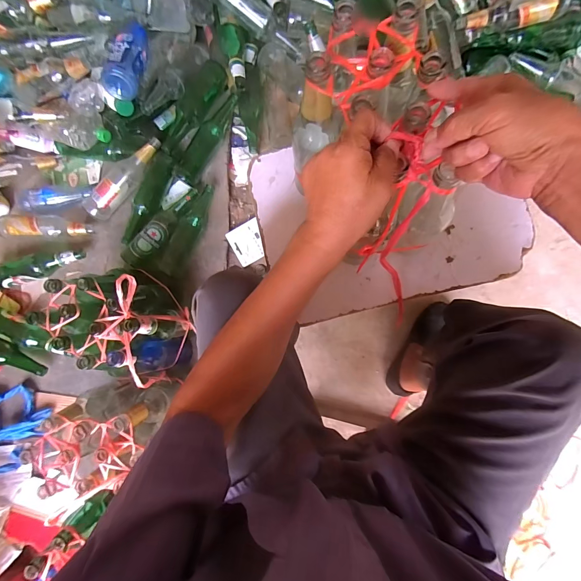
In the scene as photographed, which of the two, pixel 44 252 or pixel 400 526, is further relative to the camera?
pixel 44 252

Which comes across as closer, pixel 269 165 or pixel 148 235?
pixel 269 165

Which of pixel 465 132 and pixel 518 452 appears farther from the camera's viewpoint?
pixel 518 452

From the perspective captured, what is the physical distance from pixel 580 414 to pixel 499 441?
8.9 cm

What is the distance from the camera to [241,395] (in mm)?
332

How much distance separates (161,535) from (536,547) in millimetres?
925

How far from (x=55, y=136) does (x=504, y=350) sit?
3.502 feet

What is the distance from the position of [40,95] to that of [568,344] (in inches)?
44.71

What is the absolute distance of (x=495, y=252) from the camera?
0.54 meters

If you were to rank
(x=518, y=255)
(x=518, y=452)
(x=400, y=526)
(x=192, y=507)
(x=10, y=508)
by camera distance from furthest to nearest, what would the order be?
1. (x=10, y=508)
2. (x=518, y=255)
3. (x=518, y=452)
4. (x=400, y=526)
5. (x=192, y=507)

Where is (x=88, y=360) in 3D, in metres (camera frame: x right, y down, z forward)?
(-0.367, 0.127, 0.591)

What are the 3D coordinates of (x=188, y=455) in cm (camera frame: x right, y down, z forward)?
(-8.7, 14.1, 27.7)

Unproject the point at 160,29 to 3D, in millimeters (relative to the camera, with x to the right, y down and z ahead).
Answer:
(-297, -597, 740)

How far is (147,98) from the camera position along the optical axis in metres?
0.79

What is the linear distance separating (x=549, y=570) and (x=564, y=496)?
158 millimetres

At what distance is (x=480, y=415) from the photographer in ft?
1.27

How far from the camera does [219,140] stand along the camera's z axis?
849 mm

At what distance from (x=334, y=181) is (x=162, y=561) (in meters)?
0.31

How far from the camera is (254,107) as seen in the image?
0.86 meters

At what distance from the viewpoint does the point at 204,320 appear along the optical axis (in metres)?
0.39

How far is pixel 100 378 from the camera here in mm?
852

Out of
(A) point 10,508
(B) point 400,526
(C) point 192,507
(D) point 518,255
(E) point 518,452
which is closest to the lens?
(C) point 192,507

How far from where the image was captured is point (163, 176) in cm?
84.8
